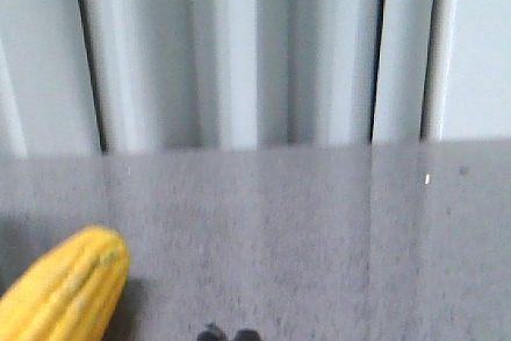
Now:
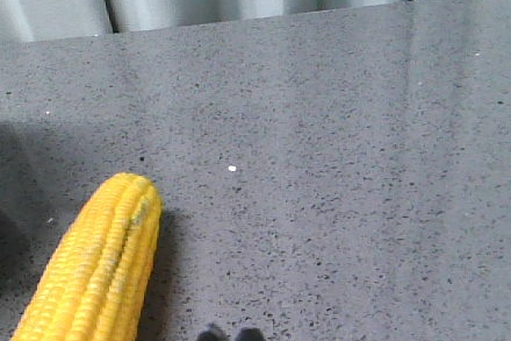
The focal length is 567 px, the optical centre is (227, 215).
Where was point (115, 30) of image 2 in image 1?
[104, 152]
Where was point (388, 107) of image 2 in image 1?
[348, 211]
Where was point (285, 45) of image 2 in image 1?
[257, 167]
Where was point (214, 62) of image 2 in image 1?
[192, 176]
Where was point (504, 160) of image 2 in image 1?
[453, 251]
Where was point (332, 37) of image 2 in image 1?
[300, 164]
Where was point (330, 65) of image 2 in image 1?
[297, 182]
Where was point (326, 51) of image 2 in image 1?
[294, 173]
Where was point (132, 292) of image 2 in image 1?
[92, 318]
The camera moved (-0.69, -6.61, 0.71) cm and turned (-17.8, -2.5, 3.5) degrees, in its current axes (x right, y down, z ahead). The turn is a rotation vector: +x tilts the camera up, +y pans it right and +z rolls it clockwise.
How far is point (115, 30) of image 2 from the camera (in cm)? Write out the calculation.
In image 1: (104, 152)
Lens distortion: small
With the camera's turn undone = (104, 152) rotated by (17.8, 2.5, -3.5) degrees = (111, -30)
Disparity in y = -30 − 30 = -60 px
Pixels from centre = -30 − 215 = -245 px
Depth = (focal length × move down − pixels from centre × move ahead) / disparity = (567 × (-6.61) − (-245) × 0.71) / (-60) = (-3747.87 − (-173.95)) / (-60) = -3573.92 / (-60) = 59.6 cm
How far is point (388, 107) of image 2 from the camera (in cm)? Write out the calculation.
In image 1: (348, 211)
Lens distortion: small
With the camera's turn undone = (348, 211) rotated by (17.8, 2.5, -3.5) degrees = (376, 19)
Disparity in y = 19 − 107 = -88 px
Pixels from centre = 19 − 215 = -196 px
Depth = (focal length × move down − pixels from centre × move ahead) / disparity = (567 × (-6.61) − (-196) × 0.71) / (-88) = (-3747.87 − (-139.16)) / (-88) = -3608.71 / (-88) = 41.0 cm
